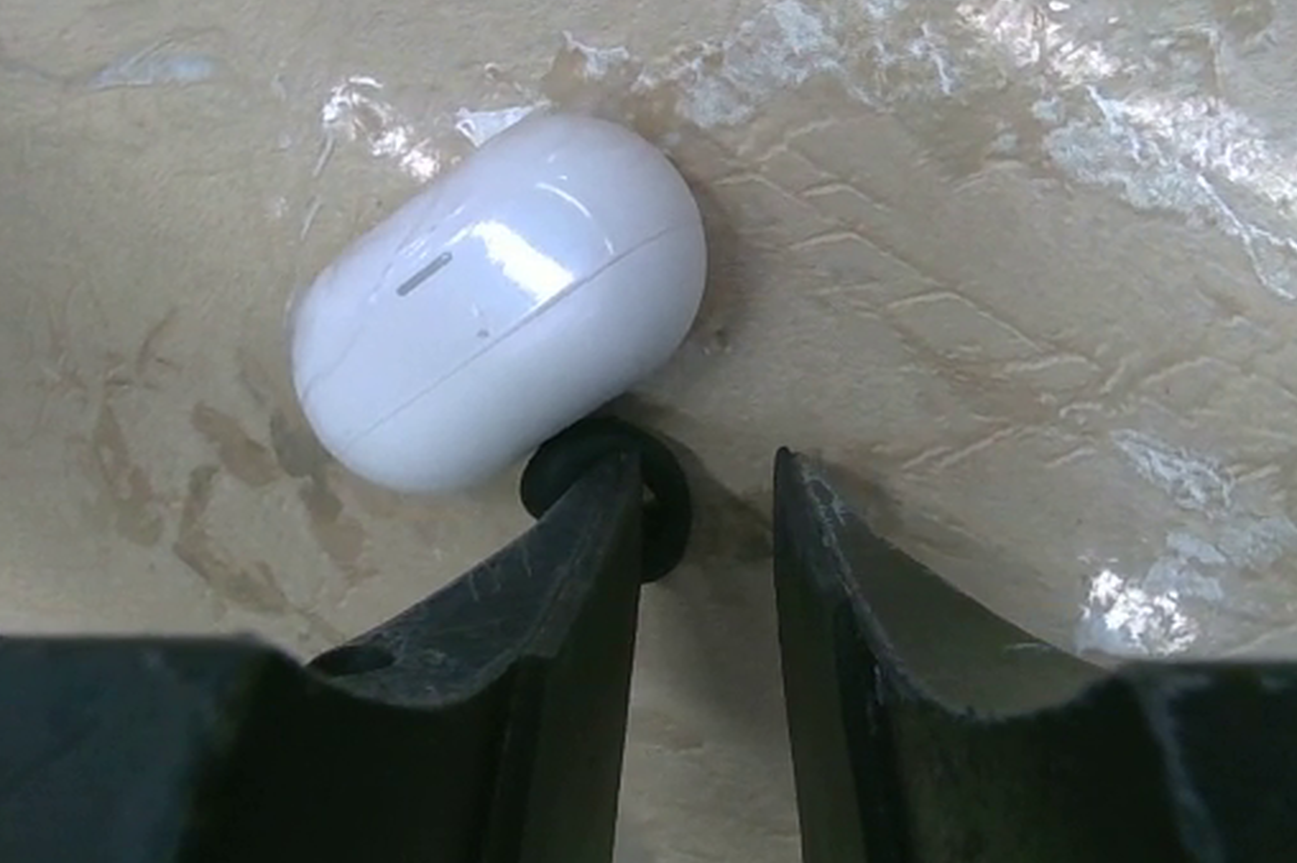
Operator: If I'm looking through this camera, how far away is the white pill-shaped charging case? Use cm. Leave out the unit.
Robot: 13.2
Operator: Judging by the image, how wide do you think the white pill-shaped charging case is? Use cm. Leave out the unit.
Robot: 3.8
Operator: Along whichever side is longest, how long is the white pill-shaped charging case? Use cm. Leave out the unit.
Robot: 6.4
